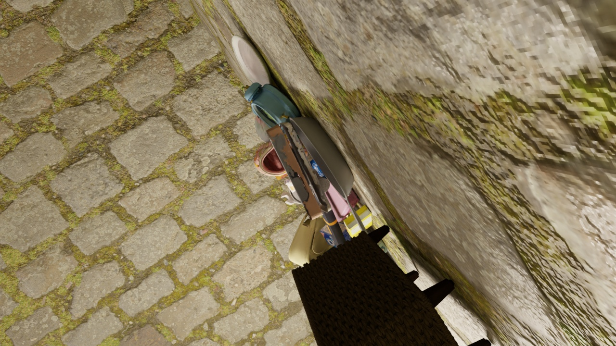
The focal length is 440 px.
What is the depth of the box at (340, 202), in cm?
111.0
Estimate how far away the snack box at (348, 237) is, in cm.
120.6
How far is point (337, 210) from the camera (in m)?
1.476
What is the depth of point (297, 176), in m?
0.918
